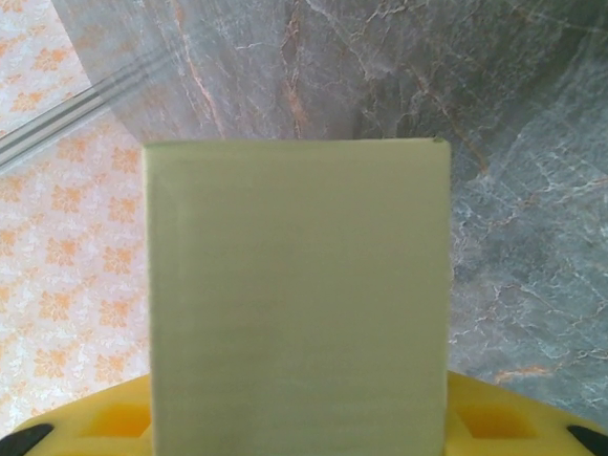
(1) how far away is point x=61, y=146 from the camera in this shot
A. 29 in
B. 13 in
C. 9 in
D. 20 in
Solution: A.
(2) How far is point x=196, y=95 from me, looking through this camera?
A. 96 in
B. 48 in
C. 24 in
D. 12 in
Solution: D.
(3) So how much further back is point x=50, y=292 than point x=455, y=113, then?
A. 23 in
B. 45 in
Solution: A.
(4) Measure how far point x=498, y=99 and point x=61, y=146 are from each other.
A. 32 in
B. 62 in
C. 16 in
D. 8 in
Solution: A.
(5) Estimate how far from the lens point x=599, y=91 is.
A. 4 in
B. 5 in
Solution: A.
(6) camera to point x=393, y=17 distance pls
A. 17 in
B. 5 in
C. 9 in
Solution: B.
